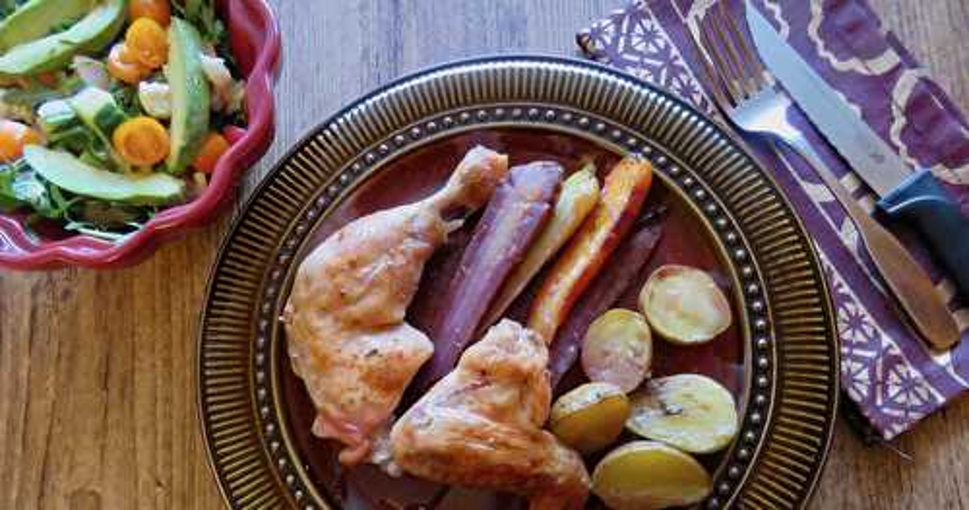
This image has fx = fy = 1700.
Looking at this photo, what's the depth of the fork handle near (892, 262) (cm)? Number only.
78.6
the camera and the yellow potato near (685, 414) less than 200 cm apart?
yes
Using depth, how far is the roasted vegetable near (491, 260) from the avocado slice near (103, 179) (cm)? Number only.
18.4
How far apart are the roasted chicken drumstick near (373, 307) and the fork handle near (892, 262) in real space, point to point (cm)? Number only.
24.0
